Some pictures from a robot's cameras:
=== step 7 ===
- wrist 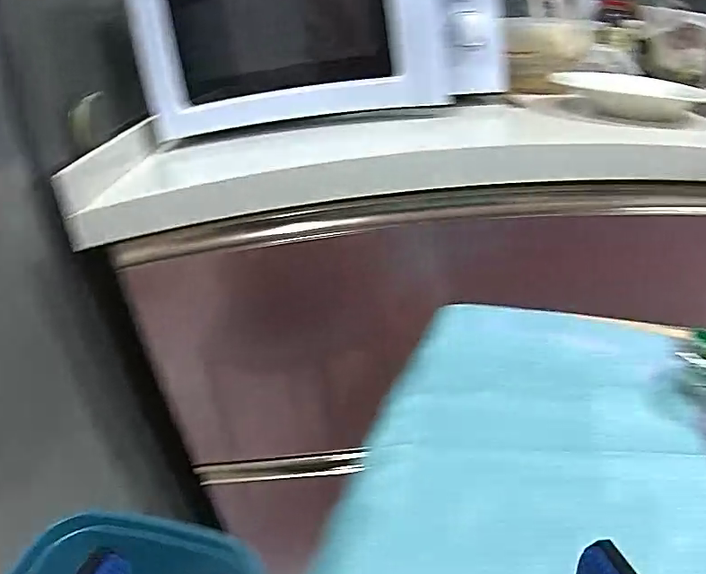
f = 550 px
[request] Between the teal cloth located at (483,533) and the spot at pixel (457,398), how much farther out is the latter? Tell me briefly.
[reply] By about 8.5 centimetres.
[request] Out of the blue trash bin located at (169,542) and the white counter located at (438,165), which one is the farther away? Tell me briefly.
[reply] The white counter, by depth.
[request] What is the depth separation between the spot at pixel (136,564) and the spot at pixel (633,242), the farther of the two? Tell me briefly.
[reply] The spot at pixel (633,242) is farther by 20.1 centimetres.
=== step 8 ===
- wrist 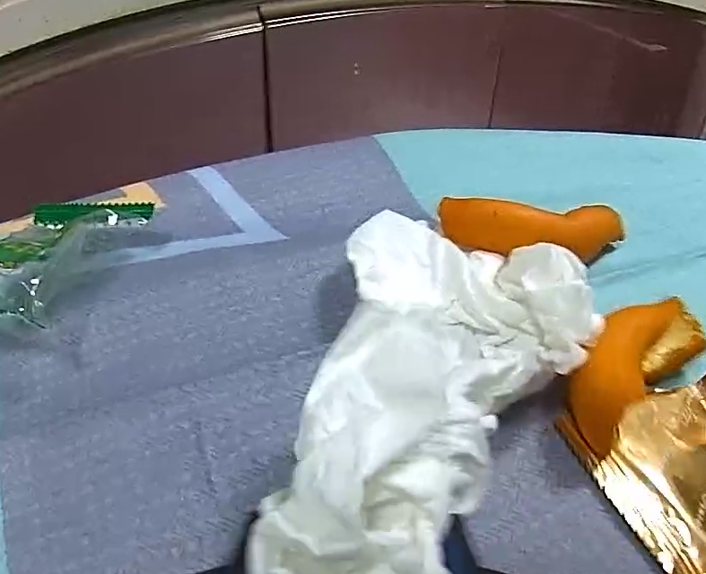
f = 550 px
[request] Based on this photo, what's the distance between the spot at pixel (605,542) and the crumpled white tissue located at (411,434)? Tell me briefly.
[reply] approx 6.2 centimetres
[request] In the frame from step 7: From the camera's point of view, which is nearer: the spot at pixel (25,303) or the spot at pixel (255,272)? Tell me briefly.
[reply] The spot at pixel (25,303), it seems.
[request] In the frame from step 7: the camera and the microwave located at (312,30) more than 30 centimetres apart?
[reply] Yes.
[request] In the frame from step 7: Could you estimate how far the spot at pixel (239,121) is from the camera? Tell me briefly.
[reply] The depth is 67.3 centimetres.
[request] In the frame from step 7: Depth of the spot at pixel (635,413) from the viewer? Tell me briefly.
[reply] Depth: 27.8 centimetres.
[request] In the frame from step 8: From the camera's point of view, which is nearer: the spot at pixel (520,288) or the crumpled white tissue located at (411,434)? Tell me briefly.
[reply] The crumpled white tissue located at (411,434) is closer to the camera.
